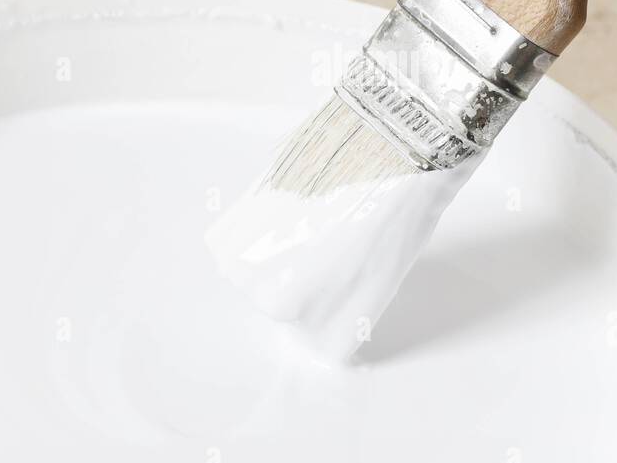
Input: The brush bristle @ (335, 155) and the surface at (135, 152): which of them is farther from the lens?
A. the brush bristle @ (335, 155)
B. the surface at (135, 152)
Output: B.
Input: How much farther from the camera is the surface at (227, 146) than the surface at (52, 354)?
A. 89 mm
B. 216 mm
C. 139 mm
D. 57 mm
Output: A.
Input: Please tell me the depth of the paint brush @ (458, 59) as seen from the camera.
A. 195 mm
B. 307 mm
C. 482 mm
D. 758 mm
Output: C.
Input: need distance the brush bristle @ (335, 155) to the paint brush @ (458, 59)
A. 22 mm
B. 39 mm
C. 70 mm
Output: B.
Input: Depth of the metal ferrule on brush @ (442, 74) from the viewer?
A. 482 mm
B. 859 mm
Output: A.
Input: From the camera, how far is the surface at (550, 433)?
A. 1066 mm
B. 486 mm
C. 222 mm
Output: B.
